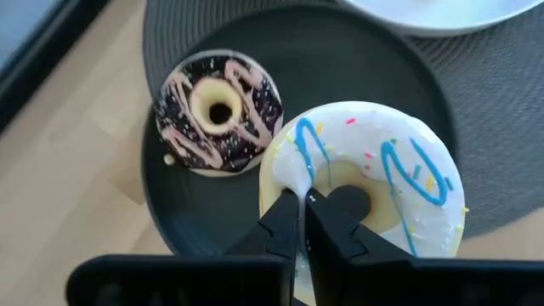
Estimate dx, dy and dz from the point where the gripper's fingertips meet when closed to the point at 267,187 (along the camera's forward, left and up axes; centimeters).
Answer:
(0.2, 1.3, 0.6)

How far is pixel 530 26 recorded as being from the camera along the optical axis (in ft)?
0.62

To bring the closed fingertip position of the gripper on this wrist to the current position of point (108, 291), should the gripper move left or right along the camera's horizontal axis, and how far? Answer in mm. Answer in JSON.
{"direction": "left", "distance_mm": 32}

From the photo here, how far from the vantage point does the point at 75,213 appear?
207 millimetres

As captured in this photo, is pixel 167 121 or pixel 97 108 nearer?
pixel 167 121

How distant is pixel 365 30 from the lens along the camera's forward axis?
7.14 inches

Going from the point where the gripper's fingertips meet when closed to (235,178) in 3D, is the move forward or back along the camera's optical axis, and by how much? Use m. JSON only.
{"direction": "forward", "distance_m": 0.074}

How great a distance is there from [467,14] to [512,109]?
0.238 feet

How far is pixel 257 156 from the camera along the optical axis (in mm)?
168

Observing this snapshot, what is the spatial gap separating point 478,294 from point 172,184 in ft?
0.58

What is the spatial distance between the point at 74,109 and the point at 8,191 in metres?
0.08

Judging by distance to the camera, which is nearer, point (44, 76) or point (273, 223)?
point (273, 223)

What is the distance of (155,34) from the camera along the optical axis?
22.5 centimetres

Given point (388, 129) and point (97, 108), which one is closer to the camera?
point (388, 129)

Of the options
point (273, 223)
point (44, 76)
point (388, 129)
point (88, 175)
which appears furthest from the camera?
point (44, 76)

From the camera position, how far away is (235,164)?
16.9 cm

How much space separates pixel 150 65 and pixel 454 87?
22.8cm

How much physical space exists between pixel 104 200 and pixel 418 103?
0.23 m

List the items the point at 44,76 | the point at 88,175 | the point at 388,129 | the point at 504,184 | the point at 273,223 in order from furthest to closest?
1. the point at 44,76
2. the point at 88,175
3. the point at 504,184
4. the point at 388,129
5. the point at 273,223

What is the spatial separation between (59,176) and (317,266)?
228mm

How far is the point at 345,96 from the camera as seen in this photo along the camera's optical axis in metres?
0.19

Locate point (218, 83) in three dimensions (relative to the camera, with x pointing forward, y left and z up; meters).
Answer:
(0.176, 0.036, 0.046)

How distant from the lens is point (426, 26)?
0.17 m

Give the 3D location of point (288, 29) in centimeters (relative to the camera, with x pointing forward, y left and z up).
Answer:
(19.7, -1.0, 9.1)

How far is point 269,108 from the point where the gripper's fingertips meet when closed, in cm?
7.5

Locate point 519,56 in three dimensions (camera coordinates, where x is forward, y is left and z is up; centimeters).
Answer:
(18.5, -16.7, 6.7)

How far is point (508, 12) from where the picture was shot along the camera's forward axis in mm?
170
